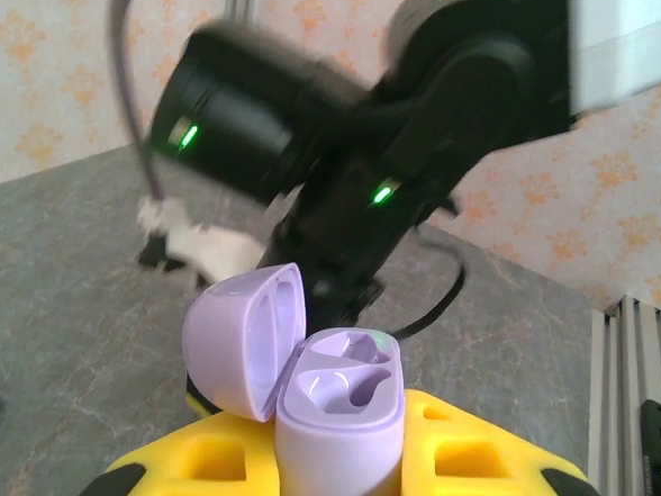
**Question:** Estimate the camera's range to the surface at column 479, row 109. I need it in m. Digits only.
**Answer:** 0.151

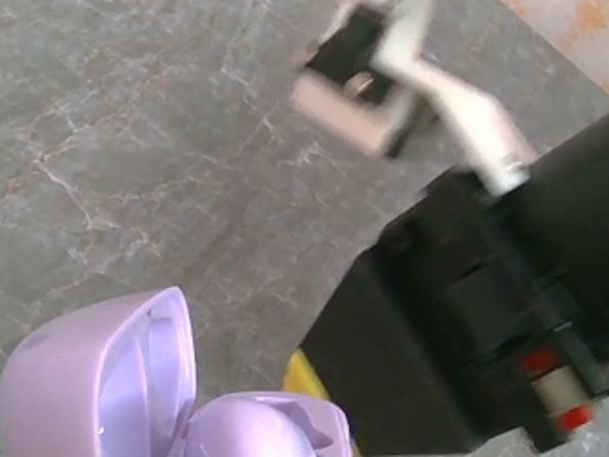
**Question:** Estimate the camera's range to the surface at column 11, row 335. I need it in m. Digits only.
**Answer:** 0.265

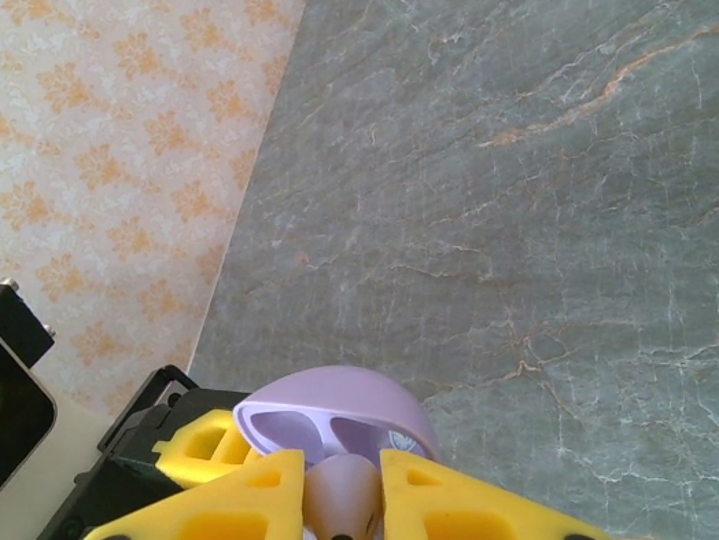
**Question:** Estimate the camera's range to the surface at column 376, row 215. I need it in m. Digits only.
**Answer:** 0.470

